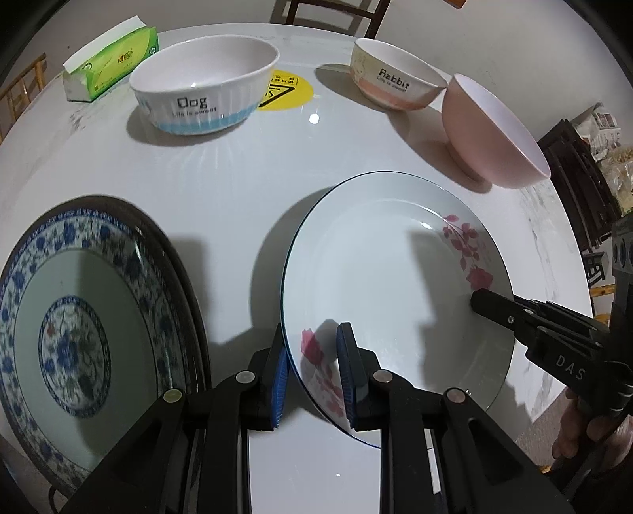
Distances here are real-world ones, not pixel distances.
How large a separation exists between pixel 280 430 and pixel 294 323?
0.063 metres

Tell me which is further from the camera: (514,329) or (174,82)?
(174,82)

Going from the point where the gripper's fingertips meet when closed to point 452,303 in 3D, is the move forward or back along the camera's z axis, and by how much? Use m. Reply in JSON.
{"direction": "forward", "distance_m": 0.027}

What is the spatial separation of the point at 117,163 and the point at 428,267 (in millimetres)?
258

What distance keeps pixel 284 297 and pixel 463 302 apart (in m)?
0.135

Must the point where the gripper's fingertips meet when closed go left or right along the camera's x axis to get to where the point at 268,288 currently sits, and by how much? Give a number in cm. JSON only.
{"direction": "left", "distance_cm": 2.6}

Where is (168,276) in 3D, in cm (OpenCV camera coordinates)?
(-6.8, 0.3, 9.8)

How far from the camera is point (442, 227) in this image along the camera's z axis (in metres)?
0.167

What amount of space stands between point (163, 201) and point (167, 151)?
0.051 metres

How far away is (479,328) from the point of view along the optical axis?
14.9 centimetres

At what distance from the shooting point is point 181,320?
0.094 meters

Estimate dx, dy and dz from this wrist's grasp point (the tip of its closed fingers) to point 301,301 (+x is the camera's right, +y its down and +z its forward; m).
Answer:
(-0.006, -0.019, -0.012)

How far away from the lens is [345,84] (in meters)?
0.232

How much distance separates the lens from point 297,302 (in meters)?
0.115

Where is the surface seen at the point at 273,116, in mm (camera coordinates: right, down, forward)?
(-37, -136, 183)

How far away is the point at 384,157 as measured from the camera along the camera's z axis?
0.195m

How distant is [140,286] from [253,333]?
66 mm

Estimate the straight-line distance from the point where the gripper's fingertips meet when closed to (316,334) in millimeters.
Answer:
11

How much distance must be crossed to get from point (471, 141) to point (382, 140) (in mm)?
86

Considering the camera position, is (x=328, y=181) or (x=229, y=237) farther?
(x=328, y=181)

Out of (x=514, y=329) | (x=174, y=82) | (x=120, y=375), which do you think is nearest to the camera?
(x=120, y=375)

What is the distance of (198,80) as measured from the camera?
0.533ft

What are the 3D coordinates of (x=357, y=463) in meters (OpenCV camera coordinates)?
(0.025, 0.118, 0.111)

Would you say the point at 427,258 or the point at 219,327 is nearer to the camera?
the point at 219,327

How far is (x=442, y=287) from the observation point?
0.159 meters

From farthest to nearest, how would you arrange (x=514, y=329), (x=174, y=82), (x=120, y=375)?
(x=174, y=82)
(x=514, y=329)
(x=120, y=375)

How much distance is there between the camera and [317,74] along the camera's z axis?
229 millimetres
